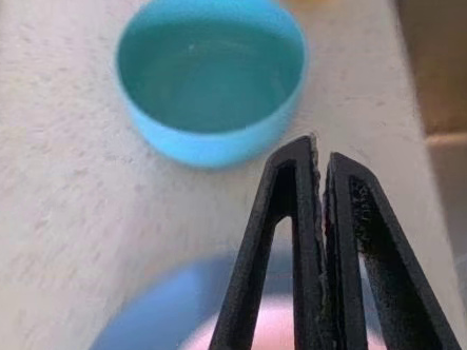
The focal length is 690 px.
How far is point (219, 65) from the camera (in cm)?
44.6
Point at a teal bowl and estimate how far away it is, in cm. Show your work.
Position in the image: (211, 71)
Edges: (116, 75), (304, 75)
Apparent size = 304 - 116 = 188 px
Actual size: about 11.2 cm
Distance from the camera = focal length * actual size / apparent size = 690 * 11.2 / 188 = 41.1 cm
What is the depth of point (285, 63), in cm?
42.6
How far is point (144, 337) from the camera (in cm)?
34.5
